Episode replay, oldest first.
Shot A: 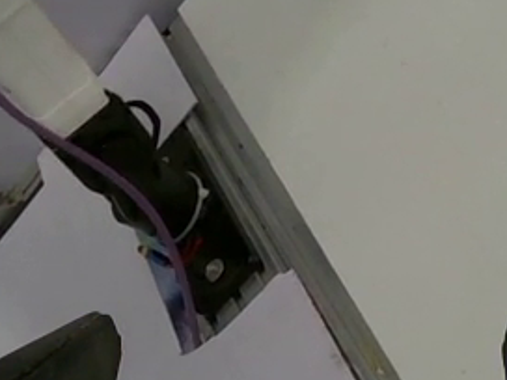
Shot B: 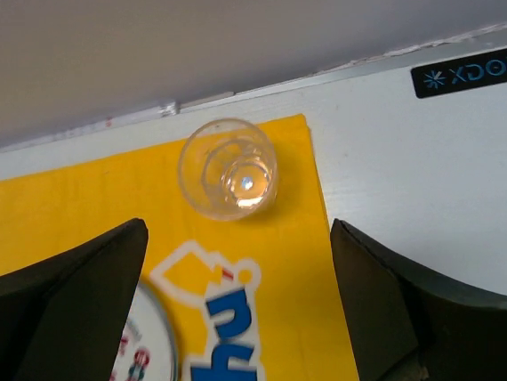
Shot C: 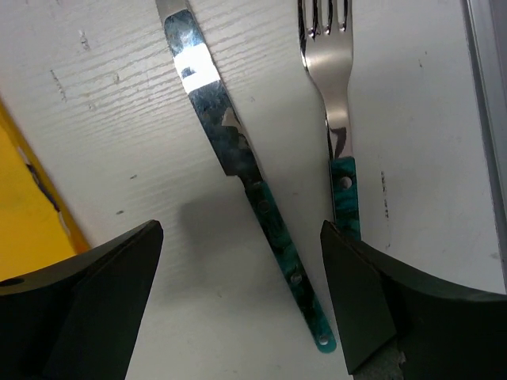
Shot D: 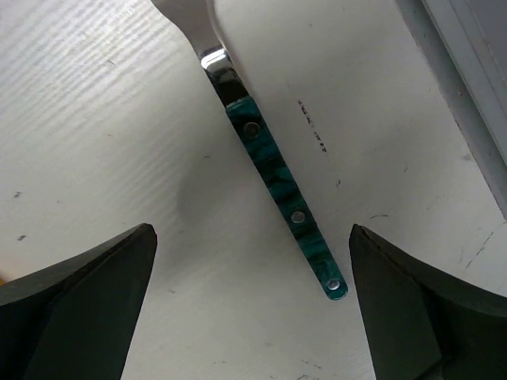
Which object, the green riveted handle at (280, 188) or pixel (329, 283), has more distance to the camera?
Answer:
Pixel (329, 283)
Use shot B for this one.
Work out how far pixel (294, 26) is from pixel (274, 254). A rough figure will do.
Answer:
Roughly 8 inches
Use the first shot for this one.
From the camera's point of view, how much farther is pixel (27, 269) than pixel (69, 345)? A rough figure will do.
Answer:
Roughly 28 inches
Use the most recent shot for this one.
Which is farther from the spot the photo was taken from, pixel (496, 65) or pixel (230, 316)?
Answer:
Pixel (230, 316)
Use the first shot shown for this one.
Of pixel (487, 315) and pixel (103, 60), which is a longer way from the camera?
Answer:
Pixel (103, 60)
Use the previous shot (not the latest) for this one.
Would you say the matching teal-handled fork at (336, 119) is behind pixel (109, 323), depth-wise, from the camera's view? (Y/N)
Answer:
Y
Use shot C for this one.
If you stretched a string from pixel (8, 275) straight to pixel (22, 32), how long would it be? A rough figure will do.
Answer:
Roughly 5 inches
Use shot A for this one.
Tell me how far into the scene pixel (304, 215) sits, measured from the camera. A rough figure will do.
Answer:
Roughly 22 inches
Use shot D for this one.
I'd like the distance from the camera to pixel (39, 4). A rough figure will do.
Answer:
Roughly 5 inches
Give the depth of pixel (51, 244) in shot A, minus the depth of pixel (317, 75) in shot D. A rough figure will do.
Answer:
27 inches
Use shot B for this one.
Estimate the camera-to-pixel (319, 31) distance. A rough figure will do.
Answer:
Roughly 13 inches
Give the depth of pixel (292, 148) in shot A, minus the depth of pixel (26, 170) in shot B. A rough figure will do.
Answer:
7 inches
